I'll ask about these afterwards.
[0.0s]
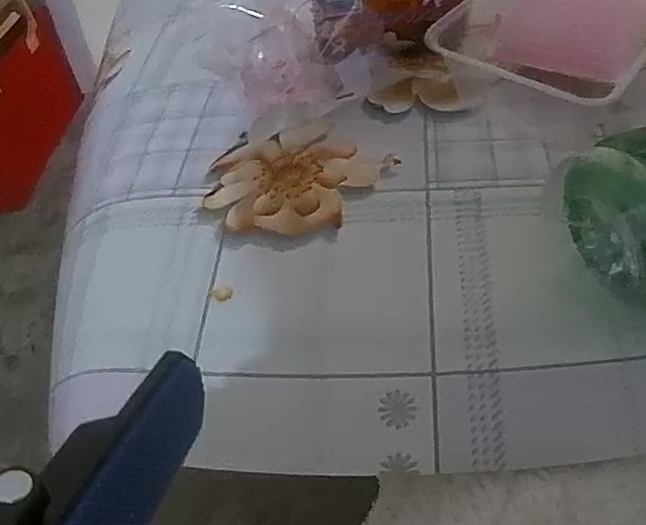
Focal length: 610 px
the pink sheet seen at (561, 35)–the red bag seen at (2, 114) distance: 98.5 centimeters
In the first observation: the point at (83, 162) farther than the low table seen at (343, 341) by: 10.8 centimeters
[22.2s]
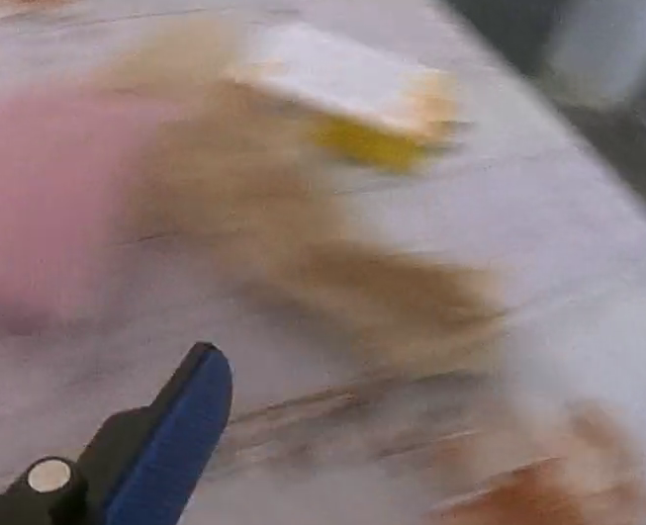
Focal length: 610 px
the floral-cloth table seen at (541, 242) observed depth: 32.1 centimeters
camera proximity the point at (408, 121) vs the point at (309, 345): the point at (309, 345)
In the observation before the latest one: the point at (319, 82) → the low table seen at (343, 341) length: 15.0 centimeters
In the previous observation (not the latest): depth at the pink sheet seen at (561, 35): 28.9 centimeters
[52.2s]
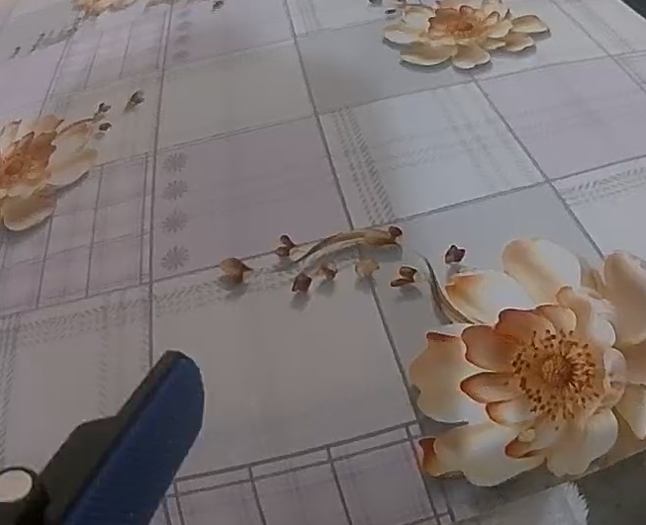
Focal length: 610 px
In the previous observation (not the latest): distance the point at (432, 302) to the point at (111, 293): 14.2 centimeters
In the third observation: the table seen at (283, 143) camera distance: 32.6 centimeters
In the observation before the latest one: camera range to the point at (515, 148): 37.4 centimeters
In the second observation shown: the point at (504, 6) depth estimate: 115.6 centimeters
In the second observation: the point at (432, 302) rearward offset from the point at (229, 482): 5.4 centimeters
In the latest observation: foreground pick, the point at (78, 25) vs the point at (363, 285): the point at (363, 285)
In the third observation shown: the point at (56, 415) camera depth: 23.5 centimeters
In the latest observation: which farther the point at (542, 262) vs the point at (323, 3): the point at (323, 3)
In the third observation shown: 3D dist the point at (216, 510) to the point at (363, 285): 11.0 centimeters
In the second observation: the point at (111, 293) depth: 25.5 centimeters
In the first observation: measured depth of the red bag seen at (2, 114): 95.8 centimeters
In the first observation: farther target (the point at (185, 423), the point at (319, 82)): the point at (319, 82)
